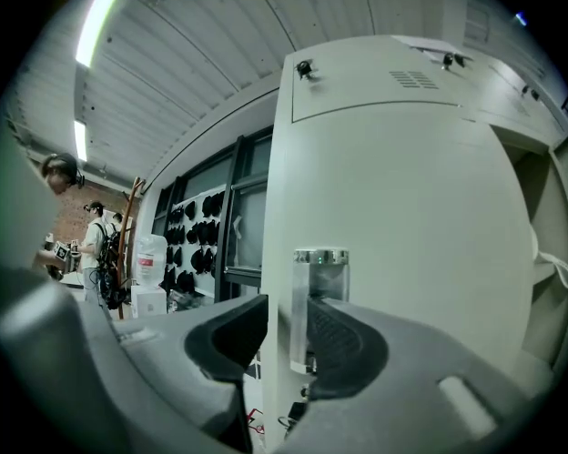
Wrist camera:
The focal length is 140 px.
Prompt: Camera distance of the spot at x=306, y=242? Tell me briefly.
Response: Roughly 5.0 inches from the viewpoint.

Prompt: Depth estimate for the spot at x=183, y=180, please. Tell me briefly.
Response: Depth: 88.8 inches.

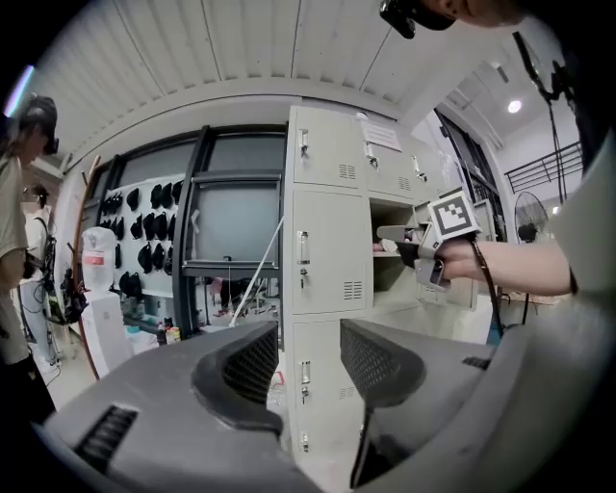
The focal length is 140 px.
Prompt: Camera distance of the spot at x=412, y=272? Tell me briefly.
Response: Roughly 22.5 inches from the viewpoint.

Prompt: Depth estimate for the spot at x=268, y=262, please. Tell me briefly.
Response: Depth: 45.4 inches.

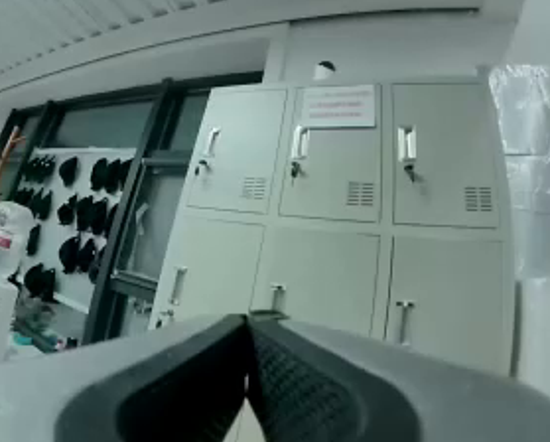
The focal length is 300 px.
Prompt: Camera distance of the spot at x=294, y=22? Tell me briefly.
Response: Roughly 61.8 inches from the viewpoint.

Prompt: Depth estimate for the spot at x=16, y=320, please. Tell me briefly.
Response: Depth: 81.7 inches.

